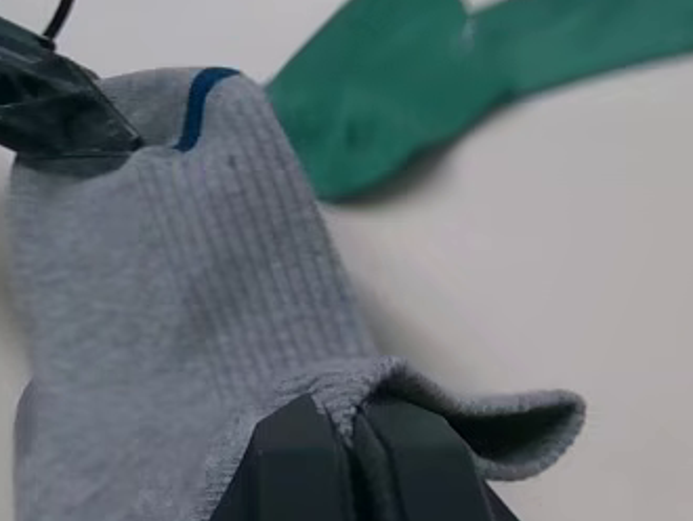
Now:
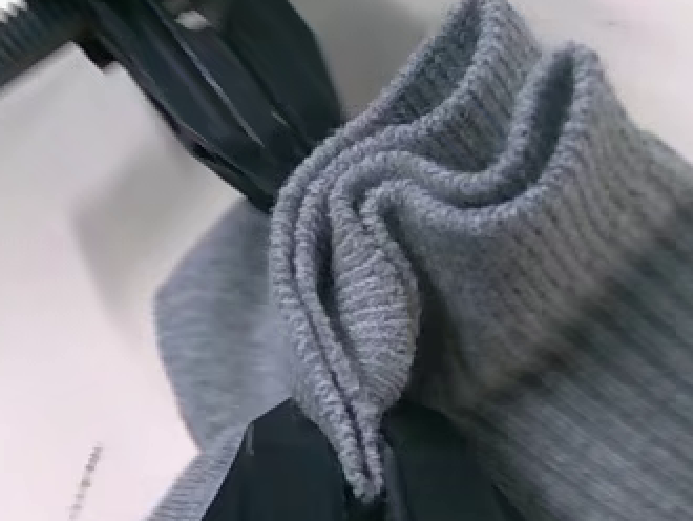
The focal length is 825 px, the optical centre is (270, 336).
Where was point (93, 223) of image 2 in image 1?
out of view
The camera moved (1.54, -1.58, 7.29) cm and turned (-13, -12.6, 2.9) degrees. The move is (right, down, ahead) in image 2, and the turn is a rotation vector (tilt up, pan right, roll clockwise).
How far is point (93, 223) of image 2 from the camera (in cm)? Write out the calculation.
Same point in image 1: out of view, so can't triangulate
Estimated depth ≈ 21.2 cm
